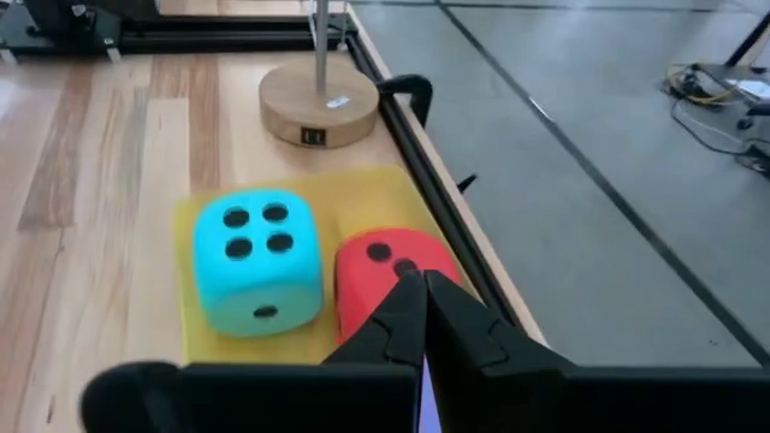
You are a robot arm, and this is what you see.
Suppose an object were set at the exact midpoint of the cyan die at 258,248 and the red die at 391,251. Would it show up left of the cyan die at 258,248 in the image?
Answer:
No
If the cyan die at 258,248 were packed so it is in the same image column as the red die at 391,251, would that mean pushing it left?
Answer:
No
